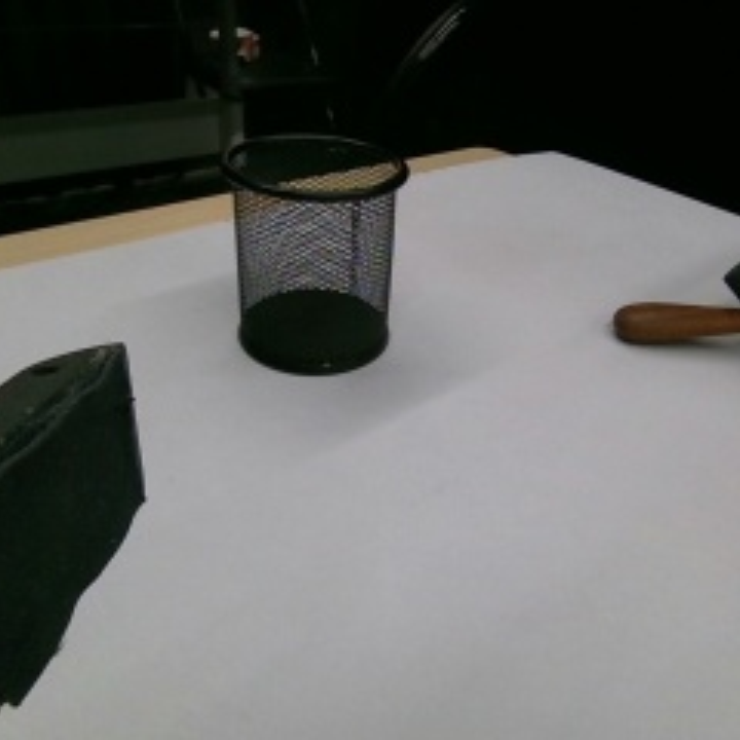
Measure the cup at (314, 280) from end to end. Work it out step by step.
Real size ≈ 12.7 cm
Opposite edges: (314, 137), (314, 374)
Apparent size = 374 - 137 = 237 px
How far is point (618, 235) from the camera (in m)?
0.542
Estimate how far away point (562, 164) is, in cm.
68.7
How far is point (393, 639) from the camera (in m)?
0.224
